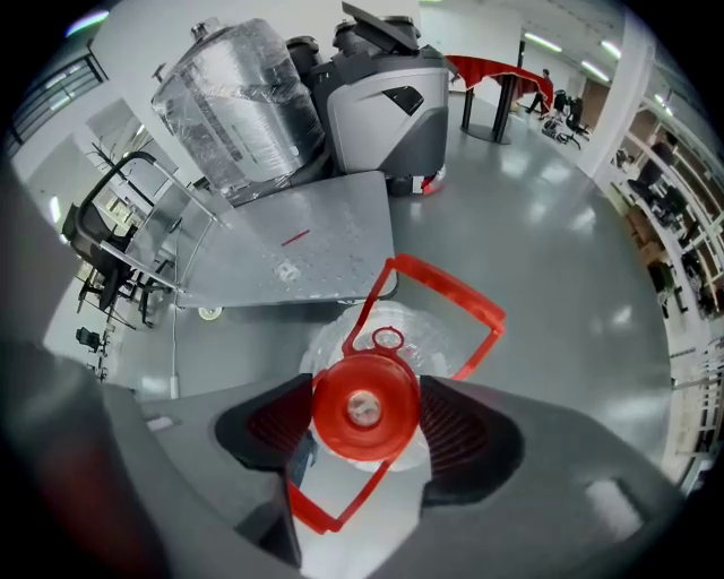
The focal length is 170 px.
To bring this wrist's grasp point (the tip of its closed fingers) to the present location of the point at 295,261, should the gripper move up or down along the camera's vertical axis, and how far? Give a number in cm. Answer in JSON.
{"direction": "up", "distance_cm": 16.4}

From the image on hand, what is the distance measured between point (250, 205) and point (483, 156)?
1.686 metres

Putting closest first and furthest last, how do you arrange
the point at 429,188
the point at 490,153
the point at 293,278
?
1. the point at 293,278
2. the point at 429,188
3. the point at 490,153

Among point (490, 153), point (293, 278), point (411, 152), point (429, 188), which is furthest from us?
point (490, 153)

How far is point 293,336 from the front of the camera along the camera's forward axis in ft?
2.154

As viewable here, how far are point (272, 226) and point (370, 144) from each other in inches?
22.33

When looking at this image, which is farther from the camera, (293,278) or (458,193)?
(458,193)

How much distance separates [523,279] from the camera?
1.846 feet

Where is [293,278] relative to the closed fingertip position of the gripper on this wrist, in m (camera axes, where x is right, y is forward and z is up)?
(-0.225, 0.434, 0.103)

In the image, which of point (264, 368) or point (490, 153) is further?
point (490, 153)

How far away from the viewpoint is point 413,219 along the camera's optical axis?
0.776 meters

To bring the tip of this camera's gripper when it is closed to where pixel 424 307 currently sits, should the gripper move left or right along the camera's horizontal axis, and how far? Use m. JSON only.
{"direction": "right", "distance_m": 0.229}

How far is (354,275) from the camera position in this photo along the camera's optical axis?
503mm

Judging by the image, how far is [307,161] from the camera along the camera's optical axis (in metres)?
0.752

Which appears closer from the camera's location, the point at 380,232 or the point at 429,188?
the point at 380,232

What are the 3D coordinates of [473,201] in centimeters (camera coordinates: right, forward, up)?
(59.2, 77.1, 49.9)

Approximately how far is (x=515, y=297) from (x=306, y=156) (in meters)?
1.176

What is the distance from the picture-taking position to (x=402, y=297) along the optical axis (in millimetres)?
635

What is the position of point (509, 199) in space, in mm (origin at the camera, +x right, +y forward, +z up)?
(848, 745, 550)

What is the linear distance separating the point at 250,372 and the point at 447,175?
4.946 ft

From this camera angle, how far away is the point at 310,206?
67.7cm

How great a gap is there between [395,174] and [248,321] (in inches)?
39.32

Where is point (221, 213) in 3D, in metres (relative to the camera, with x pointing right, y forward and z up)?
(-1.022, 0.949, 0.578)

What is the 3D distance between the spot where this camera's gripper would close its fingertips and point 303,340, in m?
0.597

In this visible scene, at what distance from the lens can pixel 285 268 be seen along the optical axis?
56.3cm

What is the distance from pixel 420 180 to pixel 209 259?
3.742 feet

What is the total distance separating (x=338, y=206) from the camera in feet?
2.101
